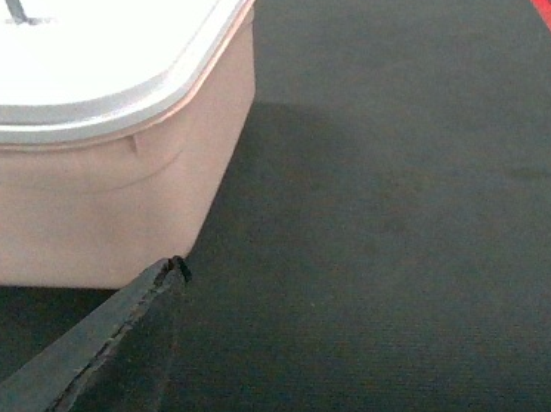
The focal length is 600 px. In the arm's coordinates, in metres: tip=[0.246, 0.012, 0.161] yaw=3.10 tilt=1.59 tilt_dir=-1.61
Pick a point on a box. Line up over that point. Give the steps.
Box: pixel (73, 173)
Where the gripper would land: below the image
Gap right in the image ~ -0.163 m
Gap up in the image ~ 0.182 m
Image right, in the arm's axes = (cos(yaw), sin(yaw)) = (cos(3.10), sin(3.10)) = (-0.999, 0.042)
Image up, in the arm's axes = (-sin(yaw), cos(yaw)) = (-0.042, -0.999)
Move = gap right * image right + gap up * image up = -0.163 * (-0.999, 0.042) + 0.182 * (-0.042, -0.999) = (0.155, -0.189) m
New position = tip + move = (0.246, 0.012) + (0.155, -0.189) = (0.401, -0.177) m
Length of the move = sqrt(0.155**2 + (-0.189)**2) = 0.244 m
Lined up before moving (within 0.02 m)? 0.244 >= 0.02, so no
